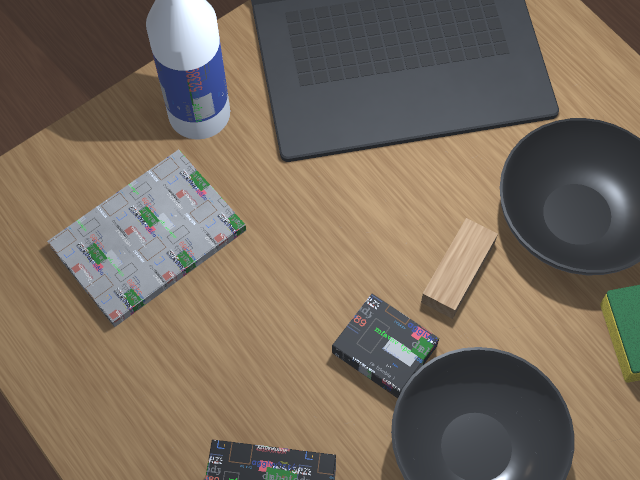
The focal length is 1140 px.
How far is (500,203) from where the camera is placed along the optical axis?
1.334 meters

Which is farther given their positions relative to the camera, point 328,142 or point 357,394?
point 328,142

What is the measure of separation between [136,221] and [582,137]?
0.530 m

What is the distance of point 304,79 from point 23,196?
0.366 meters

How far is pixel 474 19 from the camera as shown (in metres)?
1.429

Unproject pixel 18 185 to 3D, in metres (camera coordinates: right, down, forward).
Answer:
(-0.358, -0.065, 1.349)

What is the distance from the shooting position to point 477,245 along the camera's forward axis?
128.2cm

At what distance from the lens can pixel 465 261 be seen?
4.179 feet

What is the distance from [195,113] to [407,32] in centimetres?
29.6

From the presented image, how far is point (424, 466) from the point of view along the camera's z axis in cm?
119.3

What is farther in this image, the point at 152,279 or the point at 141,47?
the point at 141,47

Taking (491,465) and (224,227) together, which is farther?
(224,227)

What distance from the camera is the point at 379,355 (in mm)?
1228

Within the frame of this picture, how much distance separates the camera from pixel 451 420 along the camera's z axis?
1.221 metres

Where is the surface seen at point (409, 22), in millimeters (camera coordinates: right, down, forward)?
(113, -274, 1428)

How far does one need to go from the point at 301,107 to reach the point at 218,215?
176 millimetres

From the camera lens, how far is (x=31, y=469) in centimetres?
188.9
